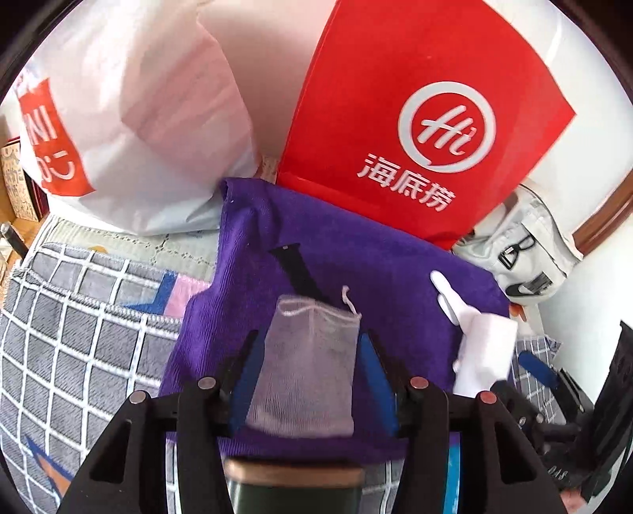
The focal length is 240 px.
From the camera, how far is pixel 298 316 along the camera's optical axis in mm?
180

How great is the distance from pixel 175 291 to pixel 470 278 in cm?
33.3

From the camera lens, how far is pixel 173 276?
17.8 cm

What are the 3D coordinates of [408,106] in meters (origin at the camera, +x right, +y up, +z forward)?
(0.068, 0.121, 0.134)

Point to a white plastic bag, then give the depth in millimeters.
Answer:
[130, 131], 76 millimeters

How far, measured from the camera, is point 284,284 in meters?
0.205

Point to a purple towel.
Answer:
(356, 269)

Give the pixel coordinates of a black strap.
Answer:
(296, 273)

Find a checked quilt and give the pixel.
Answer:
(78, 336)

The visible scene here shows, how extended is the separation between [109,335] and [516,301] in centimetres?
55.6

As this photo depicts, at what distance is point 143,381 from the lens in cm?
13.2

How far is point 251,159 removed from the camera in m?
0.194

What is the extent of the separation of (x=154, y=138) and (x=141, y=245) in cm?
11.8

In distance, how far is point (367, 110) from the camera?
144 millimetres

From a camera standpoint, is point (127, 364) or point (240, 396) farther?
point (127, 364)

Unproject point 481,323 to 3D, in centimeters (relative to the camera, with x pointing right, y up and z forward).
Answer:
(15.2, -4.4, 17.9)

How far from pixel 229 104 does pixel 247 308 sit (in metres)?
0.148

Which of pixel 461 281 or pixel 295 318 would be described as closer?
pixel 295 318

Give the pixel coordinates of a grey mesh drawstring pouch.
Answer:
[308,364]

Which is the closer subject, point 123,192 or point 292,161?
point 123,192

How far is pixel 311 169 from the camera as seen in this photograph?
0.200 meters

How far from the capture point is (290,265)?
217 mm
